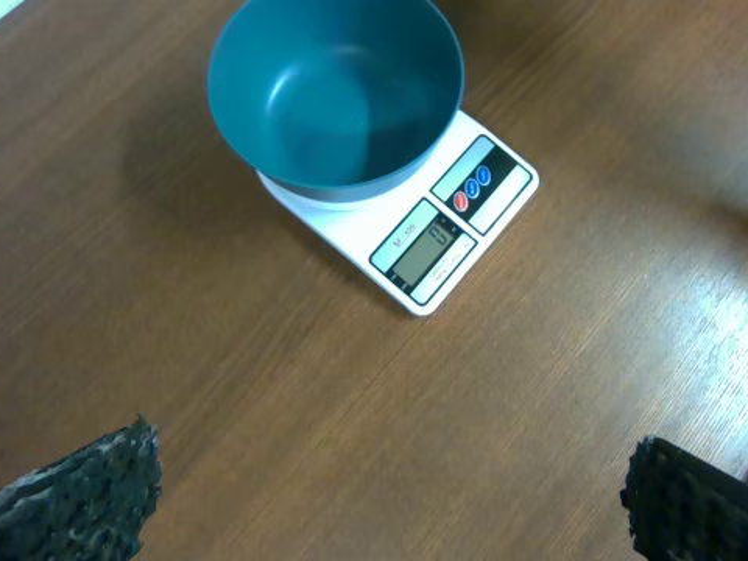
Determine if the end effector, advanced 20 cm along its pointing direction, would still be short of the scale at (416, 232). Reply YES or NO.
Answer:
YES
Is the pointing axis of your fingers within 3.5 cm of the scale? Reply YES or NO.
Answer:
NO
I need to center on the red button. Shift left or right?
Answer:
Right
What forward advance puts the fingertips level with the red button? Report lengths in cm.
Answer:
31.4 cm
